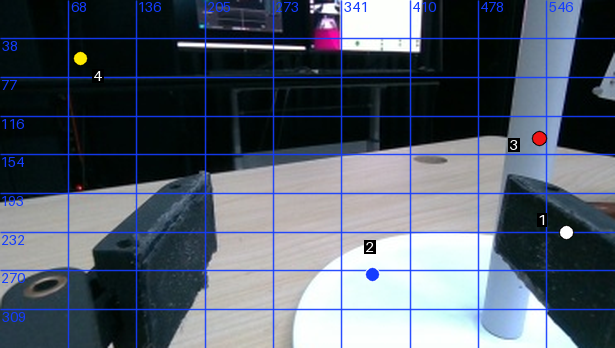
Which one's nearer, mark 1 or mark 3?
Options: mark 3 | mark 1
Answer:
mark 1
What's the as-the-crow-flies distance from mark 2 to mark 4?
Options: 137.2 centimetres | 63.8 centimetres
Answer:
137.2 centimetres
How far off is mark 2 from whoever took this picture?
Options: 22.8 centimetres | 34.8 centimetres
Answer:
22.8 centimetres
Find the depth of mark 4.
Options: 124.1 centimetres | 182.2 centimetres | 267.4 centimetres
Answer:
124.1 centimetres
